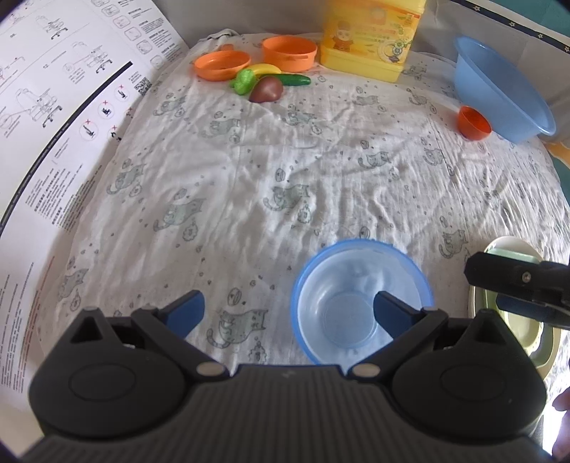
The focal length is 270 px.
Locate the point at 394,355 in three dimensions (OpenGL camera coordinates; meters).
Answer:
(0.031, -0.037, -0.066)

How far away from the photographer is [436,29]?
386 mm

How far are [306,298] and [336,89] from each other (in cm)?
32.0

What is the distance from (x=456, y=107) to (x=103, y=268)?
1.916ft

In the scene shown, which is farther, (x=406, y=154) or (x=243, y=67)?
(x=243, y=67)

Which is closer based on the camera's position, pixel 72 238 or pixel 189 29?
pixel 72 238

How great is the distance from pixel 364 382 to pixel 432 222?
0.821 ft

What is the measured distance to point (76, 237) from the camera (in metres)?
0.229

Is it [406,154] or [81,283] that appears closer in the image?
[81,283]

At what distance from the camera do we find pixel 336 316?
0.684 ft

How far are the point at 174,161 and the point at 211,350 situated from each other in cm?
20.7

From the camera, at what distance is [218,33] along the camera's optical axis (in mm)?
430

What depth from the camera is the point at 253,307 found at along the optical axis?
0.680 feet

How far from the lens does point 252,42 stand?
1.364 feet

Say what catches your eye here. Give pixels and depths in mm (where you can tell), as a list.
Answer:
- clear blue bowl (360,303)
- cat-print cloth (285,178): 271 mm

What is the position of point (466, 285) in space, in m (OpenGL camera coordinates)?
(0.186, -0.059, -0.226)

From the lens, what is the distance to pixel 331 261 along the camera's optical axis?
0.635 feet

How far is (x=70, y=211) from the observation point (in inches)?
10.16
